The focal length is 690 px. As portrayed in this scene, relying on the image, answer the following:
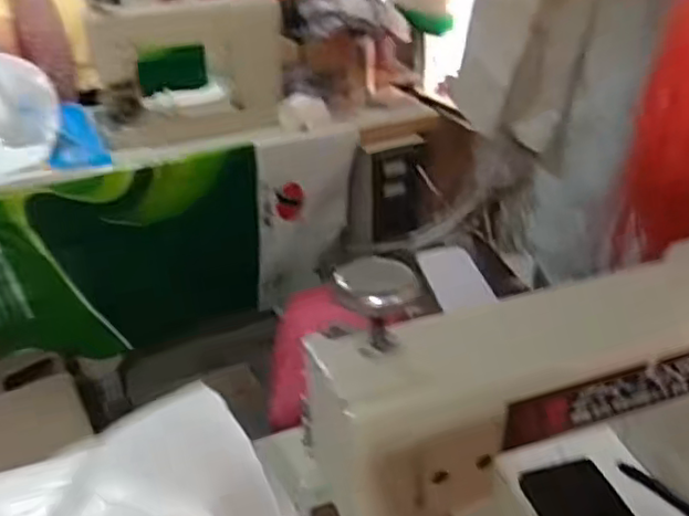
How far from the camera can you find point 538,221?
5.946ft

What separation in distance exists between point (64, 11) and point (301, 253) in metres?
1.24

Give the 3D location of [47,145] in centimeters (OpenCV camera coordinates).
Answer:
(-72.6, -26.4, 174.8)

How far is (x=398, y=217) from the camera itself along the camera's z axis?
6.467ft

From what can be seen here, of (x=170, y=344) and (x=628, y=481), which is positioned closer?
(x=628, y=481)

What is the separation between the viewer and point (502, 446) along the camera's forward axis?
453 millimetres

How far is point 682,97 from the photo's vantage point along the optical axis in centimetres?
112.2

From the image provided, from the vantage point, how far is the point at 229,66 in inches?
77.65

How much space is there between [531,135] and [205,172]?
799 millimetres

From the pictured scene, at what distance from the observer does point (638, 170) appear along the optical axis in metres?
1.24

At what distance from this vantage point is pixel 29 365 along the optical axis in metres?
1.94

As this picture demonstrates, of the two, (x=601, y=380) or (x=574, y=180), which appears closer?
(x=601, y=380)

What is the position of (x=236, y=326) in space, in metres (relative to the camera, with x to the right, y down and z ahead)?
(-0.330, 0.215, 2.088)

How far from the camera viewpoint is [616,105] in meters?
1.53

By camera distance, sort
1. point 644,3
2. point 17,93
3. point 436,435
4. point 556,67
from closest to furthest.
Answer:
point 436,435
point 644,3
point 556,67
point 17,93

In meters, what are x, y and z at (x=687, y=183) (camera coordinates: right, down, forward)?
(0.550, -0.112, 1.143)

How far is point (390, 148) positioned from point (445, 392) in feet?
4.95

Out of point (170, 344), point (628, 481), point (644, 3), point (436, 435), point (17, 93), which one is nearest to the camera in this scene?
point (436, 435)

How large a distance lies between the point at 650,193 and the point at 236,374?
133.7 centimetres

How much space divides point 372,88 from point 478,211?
1.464 feet

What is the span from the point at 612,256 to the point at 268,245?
37.04 inches

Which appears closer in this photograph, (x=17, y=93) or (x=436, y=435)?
(x=436, y=435)

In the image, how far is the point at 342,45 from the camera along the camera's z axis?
2.06 metres
